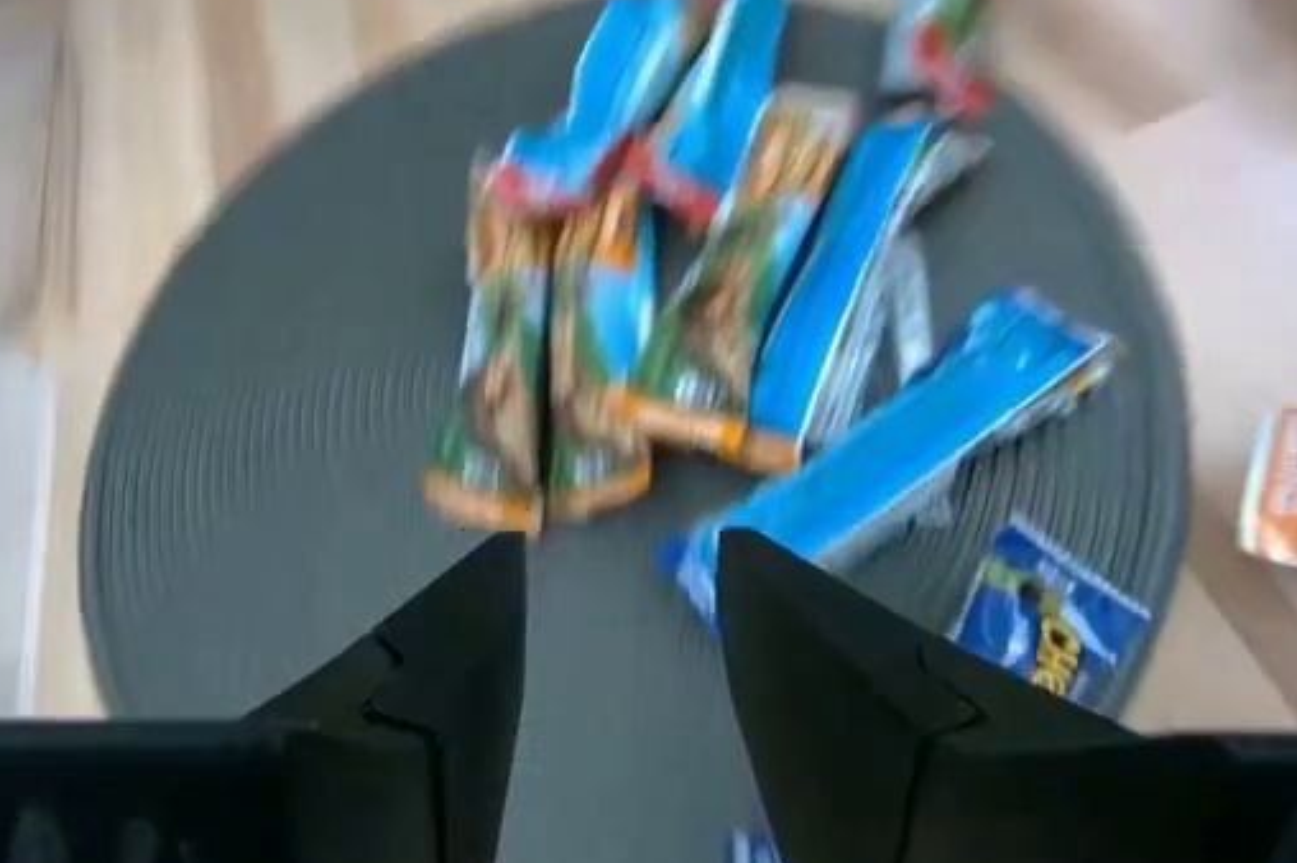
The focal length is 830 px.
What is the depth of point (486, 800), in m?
0.079
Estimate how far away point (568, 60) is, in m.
0.354
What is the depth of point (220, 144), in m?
0.395
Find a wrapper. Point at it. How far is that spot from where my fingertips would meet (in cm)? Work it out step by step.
Where the fingertips would meet: pixel (630, 572), depth: about 11.0 cm
Wrapper: pixel (606, 241), depth: about 27.4 cm
Forward = object depth - fingertip depth = 27.4 - 11.0 = 16.4 cm
Right of the fingertips: about 0.7 cm
Down from the fingertips: about -8.1 cm
Straight-line distance = sqrt(forward^2 + right^2 + down^2) = sqrt(16.4^2 + 0.7^2 + (-8.1)^2) = 18.3 cm
